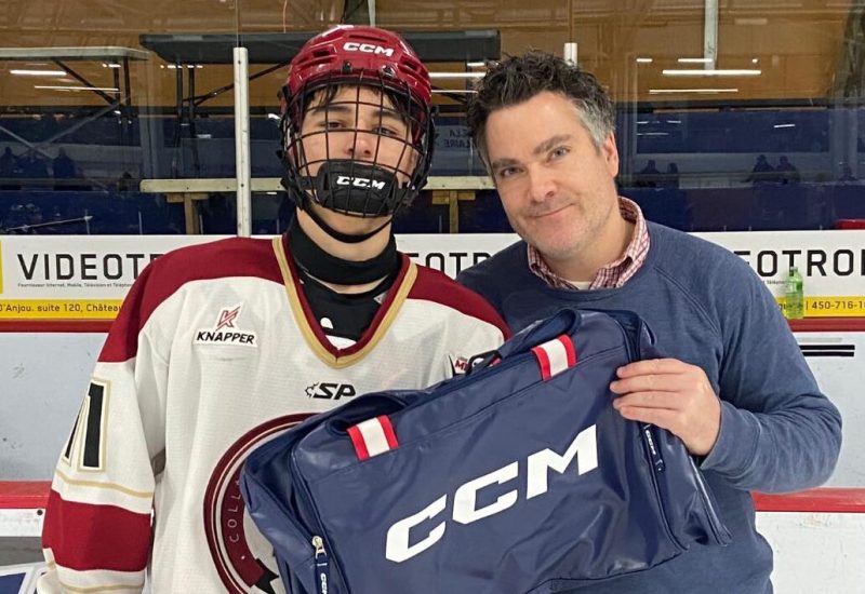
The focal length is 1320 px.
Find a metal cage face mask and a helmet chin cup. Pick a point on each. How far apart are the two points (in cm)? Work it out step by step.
Metal cage face mask: pixel (356, 145), depth: about 169.9 cm
Helmet chin cup: pixel (357, 189), depth: about 166.4 cm
Difference in the image plane: about 6.0 cm
Depth difference = 169.9 - 166.4 = 3.5 cm
Straight-line distance = sqrt(difference in the image plane^2 + depth difference^2) = sqrt(6.0^2 + 3.5^2) = 6.9 cm
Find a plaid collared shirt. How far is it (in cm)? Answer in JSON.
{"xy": [611, 269], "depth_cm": 191.8}
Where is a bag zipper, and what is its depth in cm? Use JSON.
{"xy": [651, 441], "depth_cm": 165.2}
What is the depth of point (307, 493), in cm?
151.6
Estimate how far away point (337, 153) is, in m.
1.700
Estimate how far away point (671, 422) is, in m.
1.629
